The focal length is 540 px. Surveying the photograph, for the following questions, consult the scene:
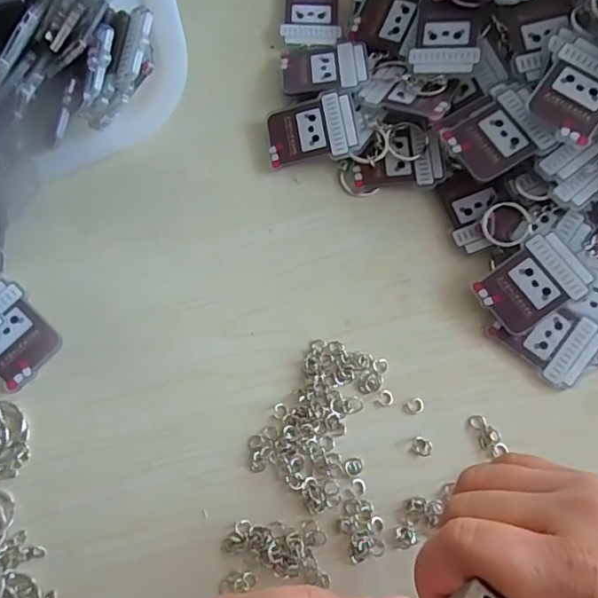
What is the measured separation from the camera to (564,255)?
0.951 ft

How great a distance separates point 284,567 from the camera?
25.7 centimetres

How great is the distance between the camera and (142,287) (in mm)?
289

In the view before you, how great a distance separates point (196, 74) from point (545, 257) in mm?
230

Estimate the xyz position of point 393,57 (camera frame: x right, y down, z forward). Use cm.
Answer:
(5.7, -14.6, 33.1)

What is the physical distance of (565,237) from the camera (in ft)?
0.966

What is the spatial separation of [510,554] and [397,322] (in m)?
0.152

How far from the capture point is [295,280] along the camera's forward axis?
0.303 metres

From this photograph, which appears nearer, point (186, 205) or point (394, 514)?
point (394, 514)

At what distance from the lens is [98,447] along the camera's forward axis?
0.272m

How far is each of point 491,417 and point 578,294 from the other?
78 mm

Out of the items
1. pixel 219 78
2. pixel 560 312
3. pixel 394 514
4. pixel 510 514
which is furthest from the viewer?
pixel 219 78

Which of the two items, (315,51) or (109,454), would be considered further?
(315,51)

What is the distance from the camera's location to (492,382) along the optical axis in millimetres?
291

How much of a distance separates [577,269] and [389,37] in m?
0.173

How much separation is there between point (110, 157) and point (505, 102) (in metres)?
0.215

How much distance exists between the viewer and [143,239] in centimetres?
29.1

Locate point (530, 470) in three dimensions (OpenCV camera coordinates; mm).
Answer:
(85, 63, 203)

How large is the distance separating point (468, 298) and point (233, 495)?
162mm

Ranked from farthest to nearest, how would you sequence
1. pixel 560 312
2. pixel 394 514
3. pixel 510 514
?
pixel 560 312 > pixel 394 514 > pixel 510 514

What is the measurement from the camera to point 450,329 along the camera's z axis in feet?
0.975

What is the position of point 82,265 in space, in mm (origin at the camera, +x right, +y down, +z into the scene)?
(-115, -18, 285)

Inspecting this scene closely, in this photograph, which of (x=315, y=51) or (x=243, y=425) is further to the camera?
(x=315, y=51)
